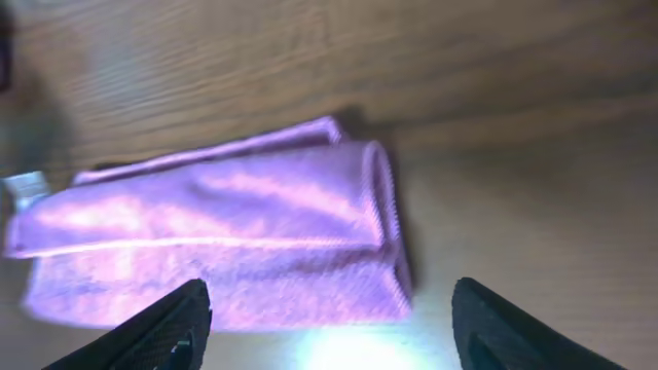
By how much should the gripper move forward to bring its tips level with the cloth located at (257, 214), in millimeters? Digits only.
101
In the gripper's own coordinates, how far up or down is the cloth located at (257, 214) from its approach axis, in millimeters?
down: 28
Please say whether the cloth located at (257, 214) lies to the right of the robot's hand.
no
